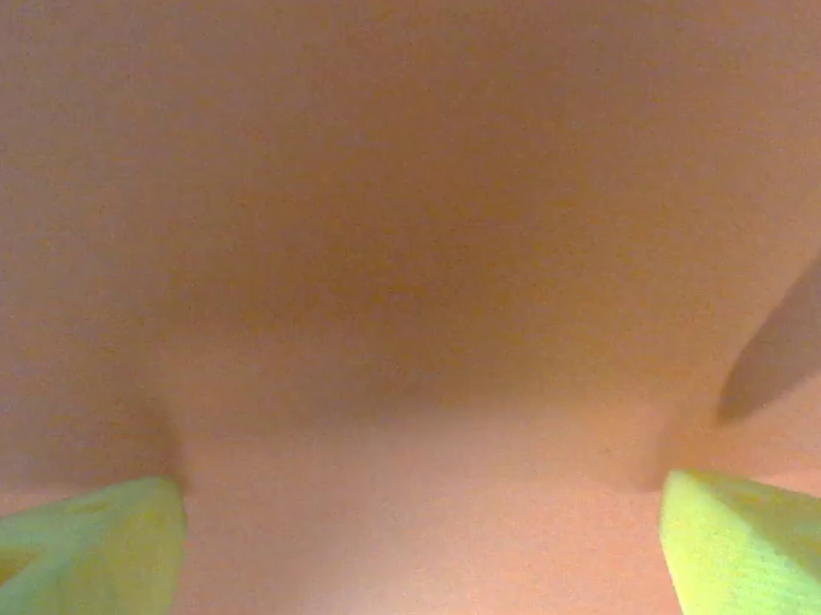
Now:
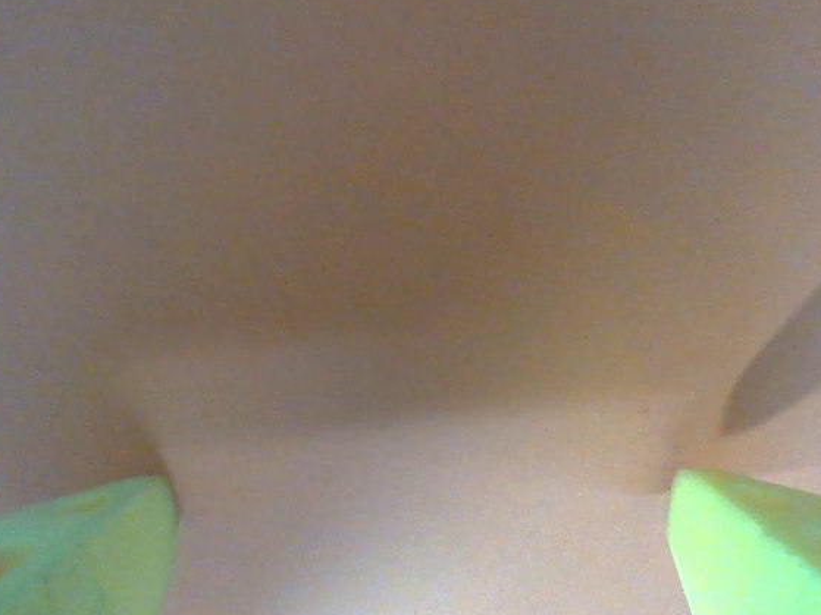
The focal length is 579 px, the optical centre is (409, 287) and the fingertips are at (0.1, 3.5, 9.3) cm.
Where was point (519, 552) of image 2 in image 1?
[514, 556]
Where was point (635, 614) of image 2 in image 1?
out of view
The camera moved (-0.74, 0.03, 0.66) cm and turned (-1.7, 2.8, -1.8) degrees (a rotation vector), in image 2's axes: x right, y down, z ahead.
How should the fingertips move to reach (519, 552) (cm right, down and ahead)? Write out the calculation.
In image 1: (514, 556)
Lens distortion: small
With the camera's turn undone = (514, 556) rotated by (1.7, -2.8, 1.8) degrees = (476, 536)
Disparity in x = 476 − 519 = -43 px
Pixels from centre = 476 − 409 = 67 px
Depth = (focal length × move right − pixels from centre × move ahead) / disparity = (579 × (-0.74) − 67 × 0.66) / (-43) = (-428.46 − 44.22) / (-43) = -472.68 / (-43) = 11.0 cm
Right of the camera = (x − centre x) × depth / focal length = (519 − 409) × 11.0 / 579 = 2.1 cm
Down from the camera = (y − centre y) × depth / focal length = (552 − 287) × 11.0 / 579 = 5.0 cm
Offset = (right, down, depth) − fingertips = (2.1, 5.0, 11.0) − (0.1, 3.5, 9.3) = (2.0, 1.5, 1.7) cm
Between the fingers? no
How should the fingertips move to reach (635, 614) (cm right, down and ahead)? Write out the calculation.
In image 1: out of view, so can't triangulate
Estimated depth ≈ 11.3 cm
Right of the camera = (x − centre x) × depth / focal length = (635 − 409) × 11.3 / 579 = 4.4 cm
Down from the camera = (y − centre y) × depth / focal length = (614 − 287) × 11.3 / 579 = 6.4 cm
Offset = (right, down, depth) − fingertips = (4.4, 6.4, 11.3) − (0.1, 3.5, 9.3) = (4.3, 2.9, 2.0) cm
Between the fingers? no
